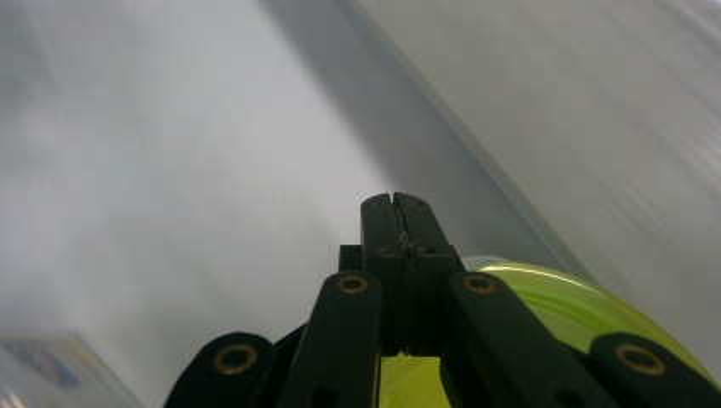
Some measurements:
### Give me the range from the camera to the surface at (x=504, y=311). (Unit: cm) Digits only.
6.2

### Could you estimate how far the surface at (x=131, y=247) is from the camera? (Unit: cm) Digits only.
17.0

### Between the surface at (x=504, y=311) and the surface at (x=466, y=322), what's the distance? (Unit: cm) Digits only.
0.7

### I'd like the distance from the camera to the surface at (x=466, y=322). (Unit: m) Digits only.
0.062

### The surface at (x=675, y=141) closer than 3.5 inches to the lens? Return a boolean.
false

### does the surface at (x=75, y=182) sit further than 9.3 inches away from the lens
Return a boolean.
false

